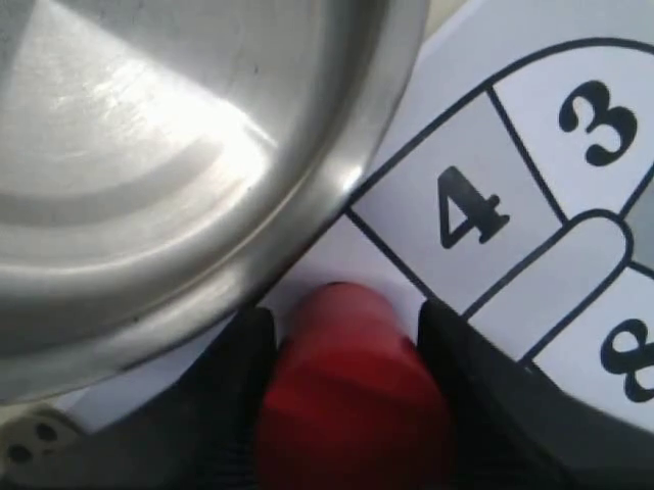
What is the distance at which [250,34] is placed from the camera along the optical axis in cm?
12.9

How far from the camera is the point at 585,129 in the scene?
0.140m

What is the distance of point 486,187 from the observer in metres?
0.139

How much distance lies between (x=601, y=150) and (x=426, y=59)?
55 mm

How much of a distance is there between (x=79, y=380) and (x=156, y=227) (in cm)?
4.8

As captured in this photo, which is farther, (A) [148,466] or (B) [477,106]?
(B) [477,106]

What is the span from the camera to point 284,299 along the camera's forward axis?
0.137m

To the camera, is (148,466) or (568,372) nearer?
(148,466)

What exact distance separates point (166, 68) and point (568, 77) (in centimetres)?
10.8

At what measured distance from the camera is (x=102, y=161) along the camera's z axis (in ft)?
0.424

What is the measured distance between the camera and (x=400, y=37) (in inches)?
3.57

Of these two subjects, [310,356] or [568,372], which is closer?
[310,356]

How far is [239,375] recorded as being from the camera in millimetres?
86

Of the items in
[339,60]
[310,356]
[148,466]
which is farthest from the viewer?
[339,60]

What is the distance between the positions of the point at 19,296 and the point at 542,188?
13.9 centimetres

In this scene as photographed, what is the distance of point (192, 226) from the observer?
131 millimetres

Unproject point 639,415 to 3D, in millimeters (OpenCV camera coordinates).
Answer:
(89, 54, 144)

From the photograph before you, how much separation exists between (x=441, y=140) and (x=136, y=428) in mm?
103

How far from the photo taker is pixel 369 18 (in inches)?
4.33

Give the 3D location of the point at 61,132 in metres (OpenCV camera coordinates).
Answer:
(-0.067, -0.023, 0.128)

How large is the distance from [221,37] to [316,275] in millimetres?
67

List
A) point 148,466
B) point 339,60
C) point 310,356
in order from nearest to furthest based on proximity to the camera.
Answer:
point 148,466 < point 310,356 < point 339,60

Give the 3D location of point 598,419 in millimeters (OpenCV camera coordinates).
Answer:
(36, 26, 67)
